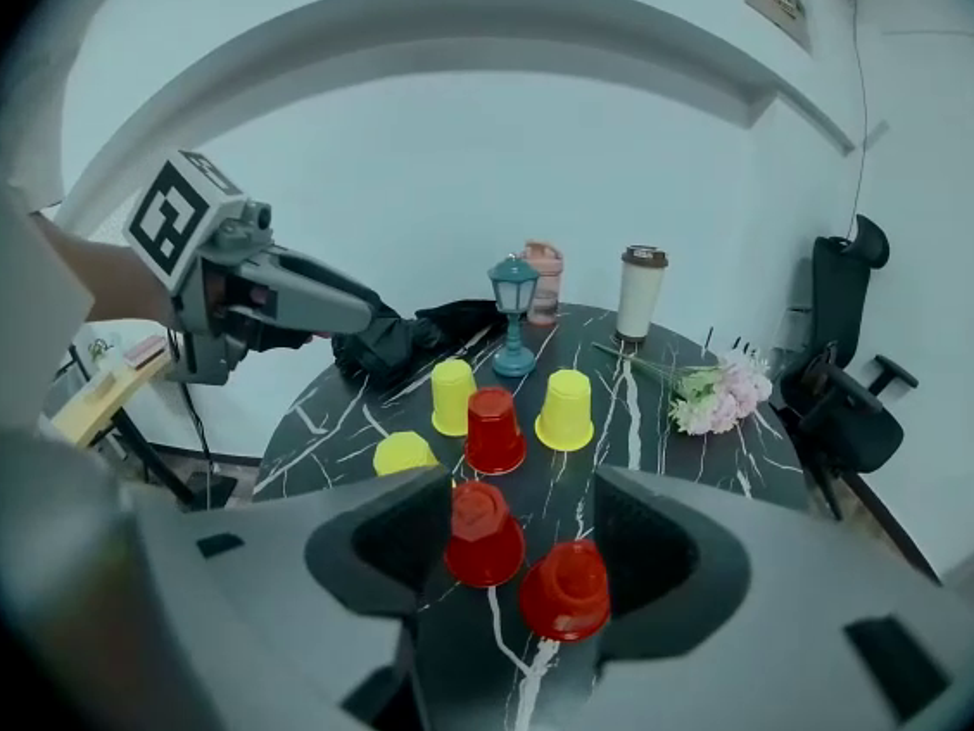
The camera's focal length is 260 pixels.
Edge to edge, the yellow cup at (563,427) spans 0.055 meters.
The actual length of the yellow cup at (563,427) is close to 0.095 meters.
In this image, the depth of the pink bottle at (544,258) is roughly 0.533 meters.
